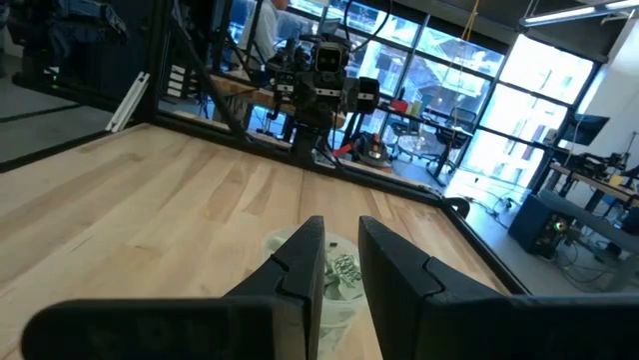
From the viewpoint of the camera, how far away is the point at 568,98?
4.069m

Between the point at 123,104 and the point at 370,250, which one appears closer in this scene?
the point at 370,250

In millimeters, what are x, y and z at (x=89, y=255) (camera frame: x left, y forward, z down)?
(223, 314, 75)

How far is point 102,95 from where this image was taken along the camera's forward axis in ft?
2.406

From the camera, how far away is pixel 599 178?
3.201 m

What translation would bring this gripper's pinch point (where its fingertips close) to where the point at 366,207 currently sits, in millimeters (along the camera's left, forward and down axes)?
(-87, 548, 41)

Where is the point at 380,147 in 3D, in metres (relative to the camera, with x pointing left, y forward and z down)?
(-0.543, 2.846, -0.265)

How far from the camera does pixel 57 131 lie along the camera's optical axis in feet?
1.835

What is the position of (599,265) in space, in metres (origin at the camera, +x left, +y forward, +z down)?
(-2.649, 3.040, 0.825)

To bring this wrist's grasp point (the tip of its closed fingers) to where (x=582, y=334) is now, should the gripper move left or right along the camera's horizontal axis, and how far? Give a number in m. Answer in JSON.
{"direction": "right", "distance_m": 0.020}

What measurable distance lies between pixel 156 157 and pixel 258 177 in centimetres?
18.2

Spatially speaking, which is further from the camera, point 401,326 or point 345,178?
point 345,178

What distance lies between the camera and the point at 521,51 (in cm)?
401.6

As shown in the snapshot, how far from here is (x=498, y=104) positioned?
13.929 ft

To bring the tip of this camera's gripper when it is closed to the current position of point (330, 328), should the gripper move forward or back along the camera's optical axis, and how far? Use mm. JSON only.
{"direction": "forward", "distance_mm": 137}

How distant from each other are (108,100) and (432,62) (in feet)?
13.704

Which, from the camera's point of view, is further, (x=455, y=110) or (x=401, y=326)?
(x=455, y=110)

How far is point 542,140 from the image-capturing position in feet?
13.670

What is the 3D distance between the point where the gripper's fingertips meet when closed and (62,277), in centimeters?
29.9

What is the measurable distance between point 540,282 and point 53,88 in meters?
3.178

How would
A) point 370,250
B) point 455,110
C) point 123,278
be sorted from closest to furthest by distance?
point 370,250 → point 123,278 → point 455,110

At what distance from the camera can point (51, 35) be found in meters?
0.651

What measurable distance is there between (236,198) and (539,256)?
348.2 cm

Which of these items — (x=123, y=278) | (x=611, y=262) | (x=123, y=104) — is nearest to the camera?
(x=123, y=278)

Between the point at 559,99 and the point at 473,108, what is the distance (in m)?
1.034

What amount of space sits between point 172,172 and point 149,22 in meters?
0.335

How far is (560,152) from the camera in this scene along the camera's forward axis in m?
3.654
